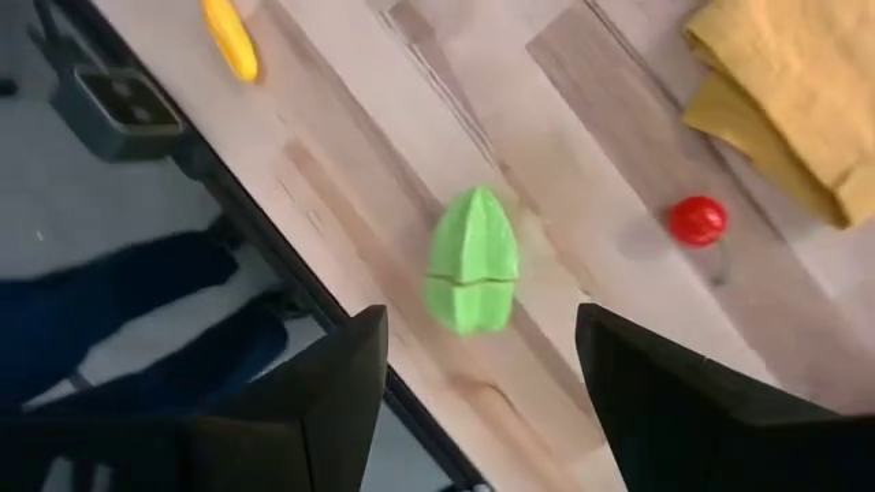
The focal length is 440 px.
### What does the light green leafy toy vegetable measure lengthwise?
Approx. 7.8 centimeters

### Do you know how wide the light green leafy toy vegetable is?
Approx. 4.6 centimeters

